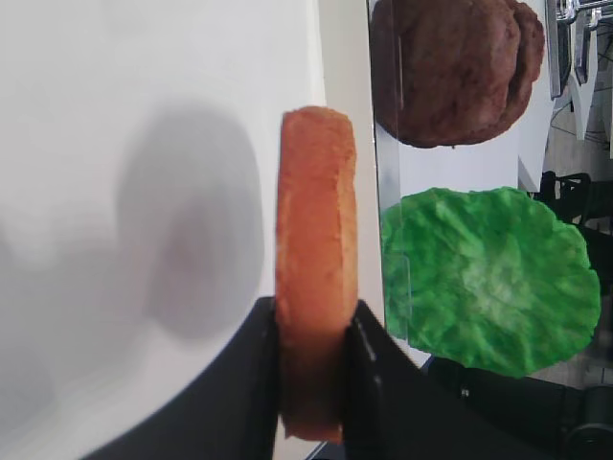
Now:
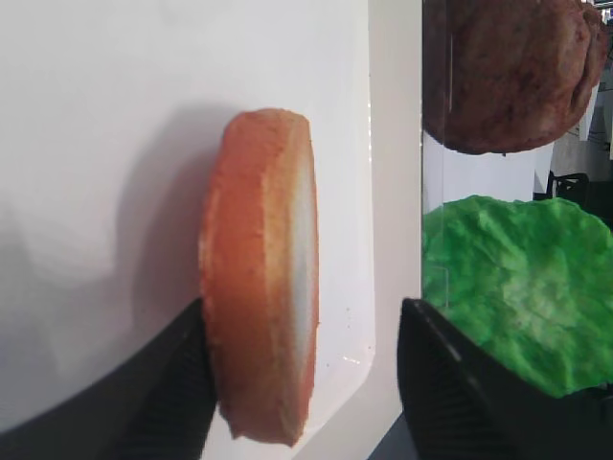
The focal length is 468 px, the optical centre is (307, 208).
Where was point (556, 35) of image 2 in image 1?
[488, 34]
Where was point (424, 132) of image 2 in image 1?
[378, 129]
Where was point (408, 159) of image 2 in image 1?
[363, 154]
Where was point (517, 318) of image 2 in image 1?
[478, 303]
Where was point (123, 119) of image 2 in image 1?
[73, 118]
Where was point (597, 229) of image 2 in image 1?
[544, 215]
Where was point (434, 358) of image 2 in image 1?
on the gripper
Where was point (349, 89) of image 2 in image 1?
[302, 90]
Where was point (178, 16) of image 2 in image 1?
[125, 27]
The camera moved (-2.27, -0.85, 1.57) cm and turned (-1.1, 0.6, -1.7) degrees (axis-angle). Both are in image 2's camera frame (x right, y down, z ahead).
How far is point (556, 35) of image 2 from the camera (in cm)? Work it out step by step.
In image 1: (488, 34)
Lens distortion: small
With the camera's turn undone = (488, 34) rotated by (1.1, -0.6, 1.7) degrees = (489, 30)
Parallax in x = 489 - 556 = -67 px
Pixels from centre = 489 - 307 = 182 px
Depth = (focal length × move right - pixels from centre × move ahead) / parallax = (468 × (-2.27) - 182 × 1.57) / (-67) = (-1062.36 - 285.74) / (-67) = -1348.1 / (-67) = 20.1 cm
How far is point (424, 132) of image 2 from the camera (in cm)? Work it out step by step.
In image 1: (378, 129)
Lens distortion: small
With the camera's turn undone = (378, 129) rotated by (1.1, -0.6, 1.7) degrees = (376, 122)
Parallax in x = 376 - 424 = -48 px
Pixels from centre = 376 - 307 = 69 px
Depth = (focal length × move right - pixels from centre × move ahead) / parallax = (468 × (-2.27) - 69 × 1.57) / (-48) = (-1062.36 - 108.33) / (-48) = -1170.69 / (-48) = 24.4 cm
